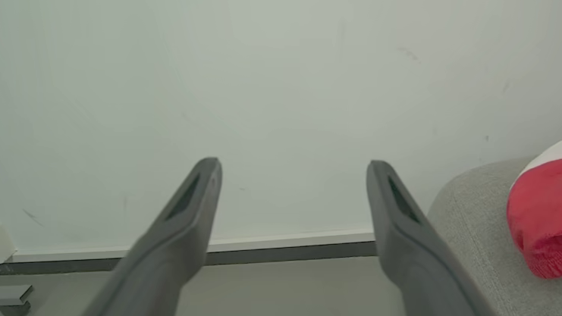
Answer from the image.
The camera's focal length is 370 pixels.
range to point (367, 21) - 59.6 cm
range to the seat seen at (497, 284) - 29.9 cm
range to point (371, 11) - 58.9 cm
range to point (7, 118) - 79.9 cm
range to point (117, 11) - 65.6 cm
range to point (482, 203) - 37.8 cm
